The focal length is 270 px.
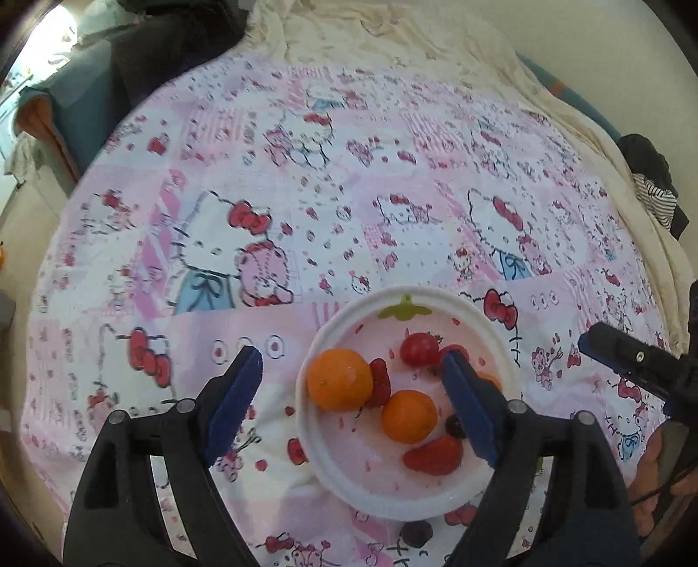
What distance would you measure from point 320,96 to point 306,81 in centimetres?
10.2

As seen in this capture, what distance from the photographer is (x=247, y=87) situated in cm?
36.2

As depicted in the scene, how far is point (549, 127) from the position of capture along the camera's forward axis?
0.588m

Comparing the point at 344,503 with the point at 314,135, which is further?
the point at 314,135

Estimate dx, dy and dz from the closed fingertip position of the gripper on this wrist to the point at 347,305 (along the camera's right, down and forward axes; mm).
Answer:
(-3, -15, 81)

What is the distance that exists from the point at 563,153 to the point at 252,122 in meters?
0.786

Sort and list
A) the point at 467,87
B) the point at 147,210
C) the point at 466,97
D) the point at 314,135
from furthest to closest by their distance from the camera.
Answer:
the point at 467,87 → the point at 466,97 → the point at 314,135 → the point at 147,210

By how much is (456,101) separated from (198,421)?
707 millimetres

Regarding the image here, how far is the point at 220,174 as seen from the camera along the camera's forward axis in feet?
0.841

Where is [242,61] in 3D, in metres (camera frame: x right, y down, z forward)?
(-0.228, -0.462, 0.392)

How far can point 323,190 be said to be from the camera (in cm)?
28.1

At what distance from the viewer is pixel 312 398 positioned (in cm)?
16.4

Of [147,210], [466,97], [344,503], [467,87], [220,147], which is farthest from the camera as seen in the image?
[467,87]

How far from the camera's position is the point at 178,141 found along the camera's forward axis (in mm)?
243

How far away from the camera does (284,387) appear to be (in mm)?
184

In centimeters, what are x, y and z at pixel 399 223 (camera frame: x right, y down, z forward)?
(5.2, -6.0, 28.1)

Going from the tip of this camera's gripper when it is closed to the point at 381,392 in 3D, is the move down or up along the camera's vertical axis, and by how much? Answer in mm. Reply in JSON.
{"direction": "down", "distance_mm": 47}

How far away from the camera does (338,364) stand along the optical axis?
163 mm

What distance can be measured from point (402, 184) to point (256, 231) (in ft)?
0.611

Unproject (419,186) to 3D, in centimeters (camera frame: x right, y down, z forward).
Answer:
(8.6, -11.9, 31.8)

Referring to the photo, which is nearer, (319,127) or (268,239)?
(268,239)

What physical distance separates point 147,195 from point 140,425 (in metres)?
0.243

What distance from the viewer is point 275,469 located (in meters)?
0.156

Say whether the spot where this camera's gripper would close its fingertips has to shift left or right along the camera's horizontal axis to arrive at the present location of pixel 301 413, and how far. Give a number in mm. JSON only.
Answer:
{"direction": "left", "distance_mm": 33}

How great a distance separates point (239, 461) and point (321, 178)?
0.291 metres

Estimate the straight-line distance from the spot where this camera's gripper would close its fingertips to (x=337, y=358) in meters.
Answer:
0.040
